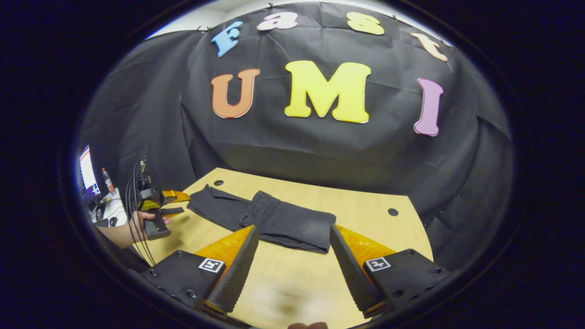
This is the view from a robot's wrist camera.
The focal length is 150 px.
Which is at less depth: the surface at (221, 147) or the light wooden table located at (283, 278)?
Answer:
the light wooden table located at (283, 278)
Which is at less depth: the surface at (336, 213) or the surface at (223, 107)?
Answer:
the surface at (336, 213)
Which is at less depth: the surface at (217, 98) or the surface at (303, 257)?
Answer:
the surface at (303, 257)
